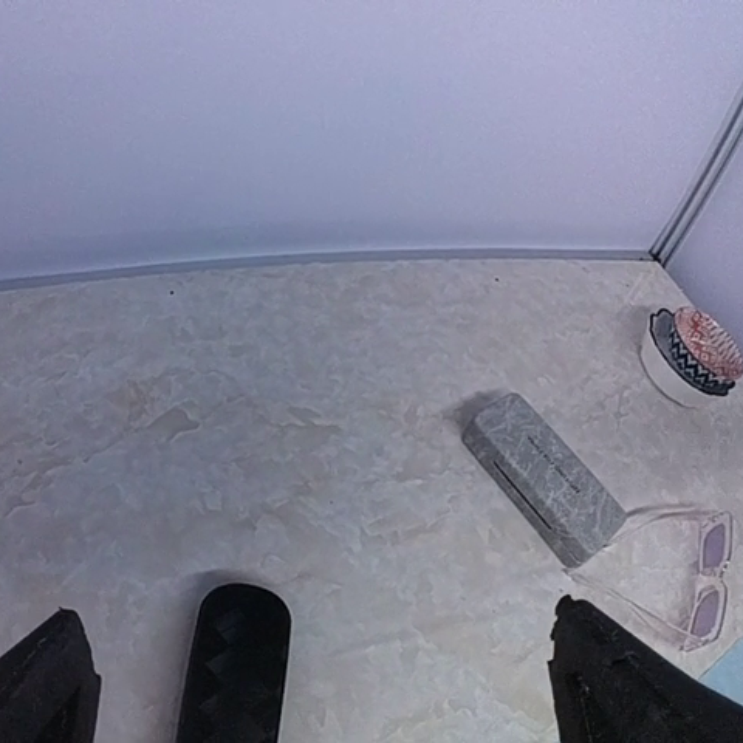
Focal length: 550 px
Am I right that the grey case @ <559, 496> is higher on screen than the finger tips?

Yes.

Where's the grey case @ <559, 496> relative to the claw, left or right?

Right.

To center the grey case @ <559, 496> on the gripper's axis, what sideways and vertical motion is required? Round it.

Right: 20 cm / down: 19 cm.

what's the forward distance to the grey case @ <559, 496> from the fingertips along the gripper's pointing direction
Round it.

27 cm.

